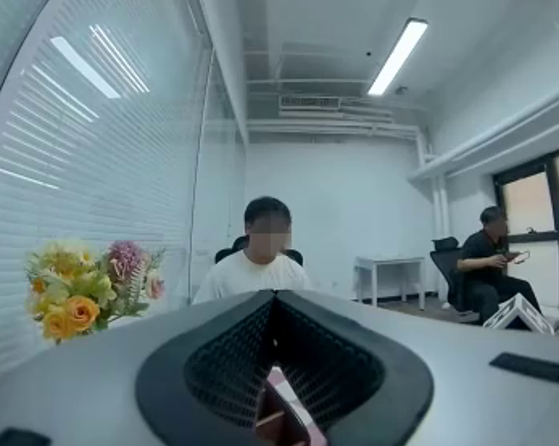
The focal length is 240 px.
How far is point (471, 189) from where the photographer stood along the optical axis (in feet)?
9.646

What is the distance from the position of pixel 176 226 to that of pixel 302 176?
2652 mm

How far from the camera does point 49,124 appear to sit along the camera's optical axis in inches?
13.75

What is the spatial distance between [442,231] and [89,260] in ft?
13.617

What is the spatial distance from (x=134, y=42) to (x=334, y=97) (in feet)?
9.904

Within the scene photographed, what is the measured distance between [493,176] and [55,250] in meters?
4.157

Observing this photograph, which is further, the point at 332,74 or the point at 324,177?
the point at 324,177

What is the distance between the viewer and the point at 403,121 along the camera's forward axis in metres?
3.426

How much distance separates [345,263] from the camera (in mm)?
3561

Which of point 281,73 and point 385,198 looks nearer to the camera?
point 281,73

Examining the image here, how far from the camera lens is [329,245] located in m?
3.548

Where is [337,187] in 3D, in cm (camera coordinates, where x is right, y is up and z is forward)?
(86.9, 51.5, 355.6)

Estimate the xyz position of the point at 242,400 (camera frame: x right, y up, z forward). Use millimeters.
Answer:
(-14, -72, 90)

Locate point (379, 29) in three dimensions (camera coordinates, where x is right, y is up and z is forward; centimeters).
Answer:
(117.6, 214.2, 211.0)

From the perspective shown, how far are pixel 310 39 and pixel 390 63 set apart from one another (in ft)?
3.270

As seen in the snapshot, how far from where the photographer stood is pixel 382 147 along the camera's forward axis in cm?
359.2

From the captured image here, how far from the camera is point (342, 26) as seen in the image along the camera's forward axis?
2.108 meters

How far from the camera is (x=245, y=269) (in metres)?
1.075

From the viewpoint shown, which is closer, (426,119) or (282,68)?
(282,68)

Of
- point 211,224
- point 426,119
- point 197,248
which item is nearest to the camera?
point 197,248

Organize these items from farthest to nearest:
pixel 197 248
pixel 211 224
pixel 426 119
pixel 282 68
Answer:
pixel 426 119 > pixel 282 68 > pixel 211 224 > pixel 197 248

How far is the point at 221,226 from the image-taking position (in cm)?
206.5

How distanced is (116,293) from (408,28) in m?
2.513
